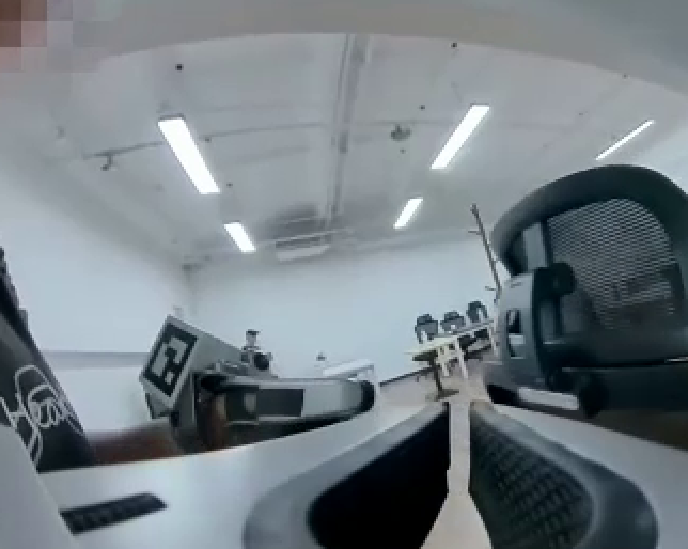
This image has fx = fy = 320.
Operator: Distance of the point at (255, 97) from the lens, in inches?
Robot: 110.7 inches
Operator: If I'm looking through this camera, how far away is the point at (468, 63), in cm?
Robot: 272.3 centimetres
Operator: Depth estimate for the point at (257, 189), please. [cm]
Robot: 437.3 centimetres
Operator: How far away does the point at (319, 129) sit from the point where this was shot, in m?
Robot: 3.429 metres
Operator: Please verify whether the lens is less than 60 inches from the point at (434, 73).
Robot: no
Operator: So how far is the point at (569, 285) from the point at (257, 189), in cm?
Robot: 448.4 centimetres
